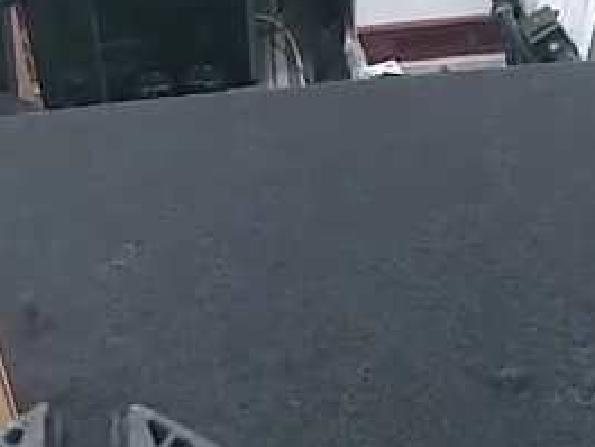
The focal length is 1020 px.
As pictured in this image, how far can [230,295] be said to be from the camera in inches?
13.17

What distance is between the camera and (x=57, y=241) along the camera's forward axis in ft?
1.184

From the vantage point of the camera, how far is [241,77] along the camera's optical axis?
1.873 metres

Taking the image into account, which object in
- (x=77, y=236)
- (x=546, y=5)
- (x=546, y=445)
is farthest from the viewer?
(x=546, y=5)

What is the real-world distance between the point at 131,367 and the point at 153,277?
0.134 ft

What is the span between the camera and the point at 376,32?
1.961 m

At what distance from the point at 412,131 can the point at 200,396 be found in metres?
0.145

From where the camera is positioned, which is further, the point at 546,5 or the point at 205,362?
the point at 546,5

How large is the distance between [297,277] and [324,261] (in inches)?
0.44

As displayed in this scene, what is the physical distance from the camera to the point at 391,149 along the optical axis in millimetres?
388

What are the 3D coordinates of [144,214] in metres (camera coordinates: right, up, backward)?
(-0.055, 0.003, -0.369)

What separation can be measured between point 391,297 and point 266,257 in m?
0.045

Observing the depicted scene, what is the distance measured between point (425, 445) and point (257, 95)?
185 mm

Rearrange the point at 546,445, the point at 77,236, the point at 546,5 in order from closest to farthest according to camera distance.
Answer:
the point at 546,445, the point at 77,236, the point at 546,5

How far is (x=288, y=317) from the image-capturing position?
0.325 m

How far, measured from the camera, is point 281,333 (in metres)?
0.320

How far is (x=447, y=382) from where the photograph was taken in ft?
0.995

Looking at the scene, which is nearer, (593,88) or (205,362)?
(205,362)

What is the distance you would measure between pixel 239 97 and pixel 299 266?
0.106 meters

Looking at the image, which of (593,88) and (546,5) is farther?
(546,5)

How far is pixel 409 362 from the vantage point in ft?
1.016

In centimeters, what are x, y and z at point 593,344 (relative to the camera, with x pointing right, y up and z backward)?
(8.5, -3.6, -31.3)

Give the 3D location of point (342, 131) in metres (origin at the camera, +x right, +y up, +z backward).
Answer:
(0.017, 0.035, -0.398)
